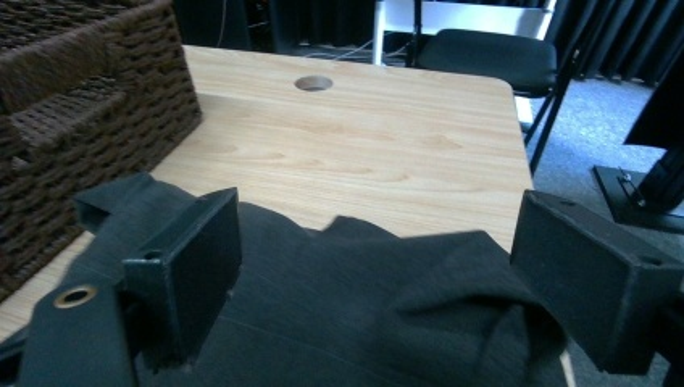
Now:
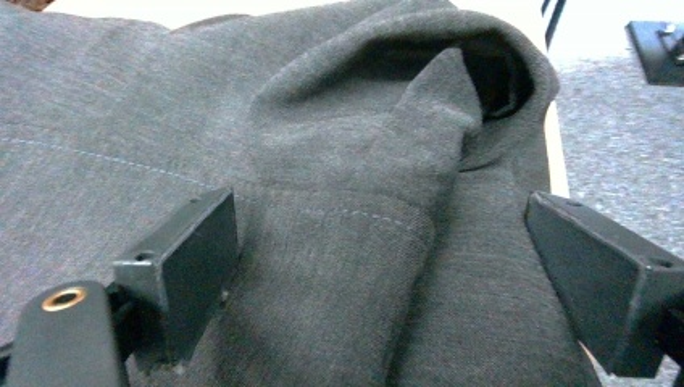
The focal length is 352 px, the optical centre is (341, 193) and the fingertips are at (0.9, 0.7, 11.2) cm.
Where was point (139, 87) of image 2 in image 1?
[296, 285]
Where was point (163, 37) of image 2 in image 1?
[308, 245]
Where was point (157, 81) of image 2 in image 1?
[306, 278]
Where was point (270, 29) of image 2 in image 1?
[383, 252]
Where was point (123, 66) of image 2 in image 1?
[281, 264]
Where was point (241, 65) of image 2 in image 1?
[365, 274]
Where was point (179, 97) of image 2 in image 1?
[322, 292]
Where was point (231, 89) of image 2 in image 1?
[357, 290]
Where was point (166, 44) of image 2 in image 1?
[311, 251]
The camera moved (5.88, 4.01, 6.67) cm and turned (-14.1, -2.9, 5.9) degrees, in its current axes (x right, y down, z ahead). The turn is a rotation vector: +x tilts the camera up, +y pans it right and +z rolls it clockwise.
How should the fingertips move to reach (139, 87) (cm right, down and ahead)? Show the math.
In image 1: (296, 285)
Lens distortion: small
Without the rotation = (296, 285) rotated by (14.1, 2.9, -5.9) degrees = (320, 199)
Disparity in x = 320 − 139 = 181 px
Pixels from centre = 320 − 341 = -21 px
Depth = (focal length × move right − pixels from centre × move ahead) ÷ disparity = (352 × 5.88 − (-21) × 6.67) ÷ 181 = (2069.76 − (-140.07)) ÷ 181 = 2209.83 ÷ 181 = 12.2 cm
Right of the camera = (x − centre x) × depth ÷ focal length = (139 − 341) × 12.2 ÷ 352 = -7.0 cm
Down from the camera = (y − centre y) × depth ÷ focal length = (87 − 193) × 12.2 ÷ 352 = -3.7 cm
From the fingertips = (right, down, depth) − fingertips = (-7.0, -3.7, 12.2) − (0.9, 0.7, 11.2) = (-7.9, -4.4, 1.0) cm
Would closing now pinch that exact spot? no
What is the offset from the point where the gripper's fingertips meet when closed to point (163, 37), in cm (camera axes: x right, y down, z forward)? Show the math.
In image 1: (308, 245)
Lens distortion: small
Without the rotation = (308, 245) rotated by (14.1, 2.9, -5.9) degrees = (327, 160)
Disparity in x = 327 − 163 = 164 px
Pixels from centre = 327 − 341 = -14 px
Depth = (focal length × move right − pixels from centre × move ahead) ÷ disparity = (352 × 5.88 − (-14) × 6.67) ÷ 164 = (2069.76 − (-93.38)) ÷ 164 = 2163.14 ÷ 164 = 13.2 cm
Right of the camera = (x − centre x) × depth ÷ focal length = (163 − 341) × 13.2 ÷ 352 = -6.7 cm
Down from the camera = (y − centre y) × depth ÷ focal length = (37 − 193) × 13.2 ÷ 352 = -5.8 cm
From the fingertips = (right, down, depth) − fingertips = (-6.7, -5.8, 13.2) − (0.9, 0.7, 11.2) = (-7.6, -6.5, 2.0) cm
Would closing now pinch that exact spot? no
